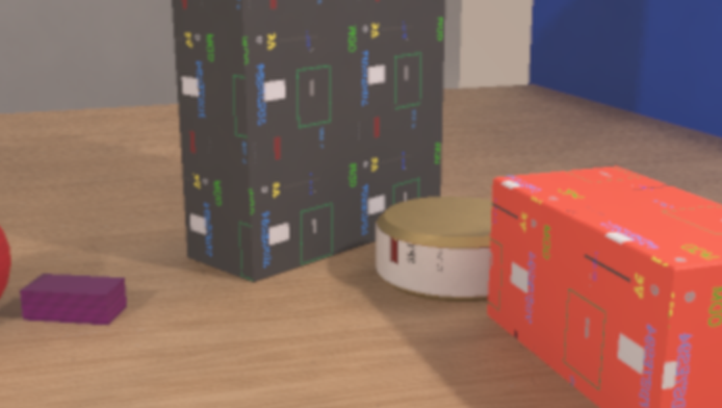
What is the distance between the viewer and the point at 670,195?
385mm

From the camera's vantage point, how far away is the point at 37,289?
425 mm

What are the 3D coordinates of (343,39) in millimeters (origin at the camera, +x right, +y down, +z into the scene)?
(-10, -92, 494)

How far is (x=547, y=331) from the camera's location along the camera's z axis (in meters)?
0.38

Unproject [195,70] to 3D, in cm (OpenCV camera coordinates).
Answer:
(-9.0, -7.3, 47.6)

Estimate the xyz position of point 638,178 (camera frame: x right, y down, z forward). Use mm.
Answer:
(127, -12, 415)

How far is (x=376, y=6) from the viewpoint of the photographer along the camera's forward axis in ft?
1.67

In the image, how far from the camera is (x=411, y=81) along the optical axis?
1.784 feet

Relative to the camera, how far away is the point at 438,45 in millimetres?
556

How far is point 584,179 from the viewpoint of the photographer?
1.351ft

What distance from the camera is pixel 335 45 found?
1.610ft

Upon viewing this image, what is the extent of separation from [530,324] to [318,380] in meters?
0.10

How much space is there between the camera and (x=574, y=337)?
0.36m

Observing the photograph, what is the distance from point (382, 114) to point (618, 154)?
328 millimetres
